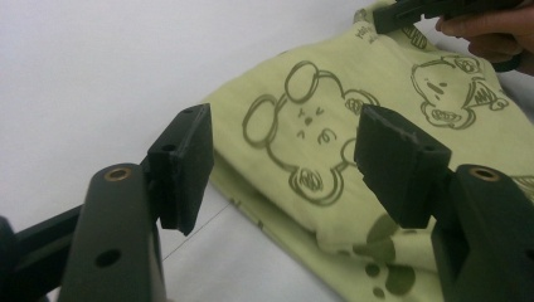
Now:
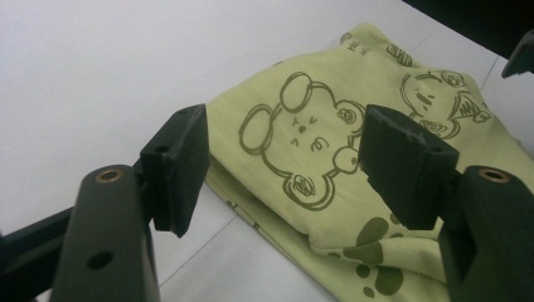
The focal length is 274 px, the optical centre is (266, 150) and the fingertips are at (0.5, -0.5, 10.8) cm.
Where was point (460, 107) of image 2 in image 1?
[475, 95]
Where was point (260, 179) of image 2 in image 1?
[264, 173]
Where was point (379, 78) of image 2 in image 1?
[389, 66]
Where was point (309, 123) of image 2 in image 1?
[315, 115]
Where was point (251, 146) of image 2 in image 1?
[255, 139]
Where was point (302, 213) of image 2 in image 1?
[309, 209]
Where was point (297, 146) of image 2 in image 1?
[304, 139]
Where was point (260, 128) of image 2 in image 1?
[264, 120]
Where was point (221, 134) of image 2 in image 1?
[224, 126]
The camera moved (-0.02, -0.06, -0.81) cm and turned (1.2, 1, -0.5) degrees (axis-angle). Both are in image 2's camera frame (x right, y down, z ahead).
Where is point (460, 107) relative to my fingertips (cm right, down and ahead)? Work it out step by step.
Same point in image 1: (475, 95)
Lens distortion: small
Corrected for the turn = (475, 95) rotated by (-1.2, -1, 0.5) degrees = (467, 103)
Disparity in x = 467 - 460 = 7 px, too small to triangulate
Estimated depth ≈ 21.2 cm
Right of the camera = (x - centre x) · depth / focal length = (460 - 266) · 21.2 / 274 = 15.0 cm
Down from the camera = (y - centre y) · depth / focal length = (107 - 150) · 21.2 / 274 = -3.3 cm
Offset = (right, down, depth) - fingertips = (15.0, -3.3, 21.2) - (0.5, -0.5, 10.8) = (14.5, -2.8, 10.4) cm
Between the fingers? no
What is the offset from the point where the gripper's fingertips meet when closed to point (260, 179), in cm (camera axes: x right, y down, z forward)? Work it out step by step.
Same point in image 1: (264, 173)
Lens distortion: small
Corrected for the turn = (264, 173) rotated by (-1.2, -1, 0.5) degrees = (259, 179)
Disparity in x = 259 - 260 = -1 px, too small to triangulate
Estimated depth ≈ 15.9 cm
Right of the camera = (x - centre x) · depth / focal length = (260 - 266) · 15.9 / 274 = -0.3 cm
Down from the camera = (y - centre y) · depth / focal length = (179 - 150) · 15.9 / 274 = 1.7 cm
Offset = (right, down, depth) - fingertips = (-0.3, 1.7, 15.9) - (0.5, -0.5, 10.8) = (-0.8, 2.2, 5.1) cm
Between the fingers? no
